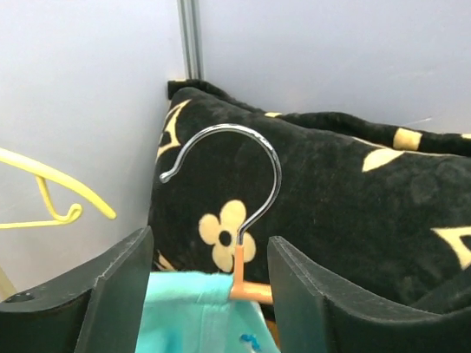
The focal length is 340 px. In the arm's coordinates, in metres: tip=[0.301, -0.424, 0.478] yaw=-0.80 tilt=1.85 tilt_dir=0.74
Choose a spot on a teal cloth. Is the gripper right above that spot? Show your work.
Teal cloth: pixel (191, 348)
Going straight down, the gripper lands at: (214, 293)
Offset right in the image: about -0.015 m
Offset up in the image: about -0.008 m
Image right, in the arm's axes = (cos(yaw), sin(yaw)) = (cos(-0.80), sin(-0.80)) = (0.697, -0.717)
Image up, in the arm's axes = (-sin(yaw), cos(yaw)) = (0.717, 0.697)
Move = offset right * image right + offset up * image up = -0.015 * (0.697, -0.717) + (-0.008) * (0.717, 0.697) = (-0.016, 0.005) m
Goal = tip + move = (0.301, -0.424) + (-0.016, 0.005) = (0.285, -0.419) m
Distance to move = sqrt((-0.016)^2 + 0.005^2) = 0.017 m
Lined up (within 0.02 m)? 0.017 < 0.02, so yes
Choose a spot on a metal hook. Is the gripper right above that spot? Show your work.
Metal hook: pixel (246, 131)
Going straight down, the gripper lands at: (214, 293)
Offset right in the image: about 0.043 m
Offset up in the image: about 0.399 m
Image right, in the arm's axes = (cos(yaw), sin(yaw)) = (cos(-0.80), sin(-0.80)) = (0.697, -0.717)
Image up, in the arm's axes = (-sin(yaw), cos(yaw)) = (0.717, 0.697)
Move = offset right * image right + offset up * image up = 0.043 * (0.697, -0.717) + 0.399 * (0.717, 0.697) = (0.316, 0.247) m
Goal = tip + move = (0.301, -0.424) + (0.316, 0.247) = (0.617, -0.177) m
Distance to move = sqrt(0.316^2 + 0.247^2) = 0.401 m
Lined up (within 0.02 m)? 0.401 >= 0.02, so no
